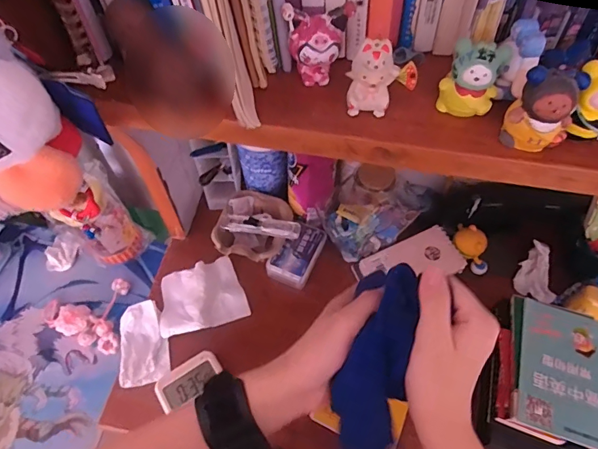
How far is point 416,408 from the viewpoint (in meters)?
0.29

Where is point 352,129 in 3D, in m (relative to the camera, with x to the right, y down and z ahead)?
(0.039, -0.069, 0.310)

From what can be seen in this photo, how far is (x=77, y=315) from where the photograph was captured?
66.2 cm

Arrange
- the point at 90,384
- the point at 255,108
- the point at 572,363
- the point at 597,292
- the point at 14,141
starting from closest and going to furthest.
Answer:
the point at 14,141
the point at 255,108
the point at 572,363
the point at 597,292
the point at 90,384

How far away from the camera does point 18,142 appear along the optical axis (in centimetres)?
22.5

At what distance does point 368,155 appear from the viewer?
311 millimetres

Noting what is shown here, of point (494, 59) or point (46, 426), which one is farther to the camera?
point (46, 426)

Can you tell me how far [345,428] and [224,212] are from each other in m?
0.38

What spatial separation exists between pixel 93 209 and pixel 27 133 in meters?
0.16

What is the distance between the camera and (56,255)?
2.365 ft

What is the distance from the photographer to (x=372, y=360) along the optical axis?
12.41 inches

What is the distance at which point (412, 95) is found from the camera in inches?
12.82

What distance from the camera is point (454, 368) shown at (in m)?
0.28

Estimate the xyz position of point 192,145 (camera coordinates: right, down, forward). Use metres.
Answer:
(-0.145, -0.108, 0.587)

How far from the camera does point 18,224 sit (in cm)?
75.1

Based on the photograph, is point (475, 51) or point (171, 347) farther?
point (171, 347)

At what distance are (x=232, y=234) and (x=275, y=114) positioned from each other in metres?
0.34

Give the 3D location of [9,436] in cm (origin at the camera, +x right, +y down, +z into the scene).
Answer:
(-39.5, 29.0, 59.2)

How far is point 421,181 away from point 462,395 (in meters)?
0.45

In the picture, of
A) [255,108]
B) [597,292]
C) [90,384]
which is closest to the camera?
[255,108]

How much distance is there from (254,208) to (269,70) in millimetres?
347

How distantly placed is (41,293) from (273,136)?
576 mm

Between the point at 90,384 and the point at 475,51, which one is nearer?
the point at 475,51
